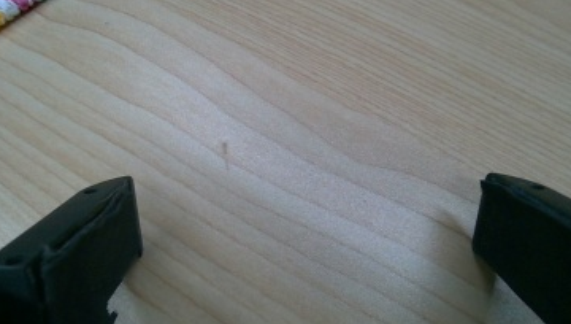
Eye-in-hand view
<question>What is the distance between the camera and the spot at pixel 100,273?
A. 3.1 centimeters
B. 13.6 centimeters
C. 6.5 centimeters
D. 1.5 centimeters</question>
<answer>C</answer>
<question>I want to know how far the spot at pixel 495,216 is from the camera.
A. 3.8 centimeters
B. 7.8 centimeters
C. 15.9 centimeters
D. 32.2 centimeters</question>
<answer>B</answer>
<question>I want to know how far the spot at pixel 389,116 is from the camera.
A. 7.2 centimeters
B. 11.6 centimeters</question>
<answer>B</answer>
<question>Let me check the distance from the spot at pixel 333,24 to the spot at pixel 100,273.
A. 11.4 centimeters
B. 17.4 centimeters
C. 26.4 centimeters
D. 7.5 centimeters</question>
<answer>A</answer>
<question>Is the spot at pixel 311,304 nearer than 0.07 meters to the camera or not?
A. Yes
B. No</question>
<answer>B</answer>
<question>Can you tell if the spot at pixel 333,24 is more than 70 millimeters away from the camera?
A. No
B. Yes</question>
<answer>B</answer>
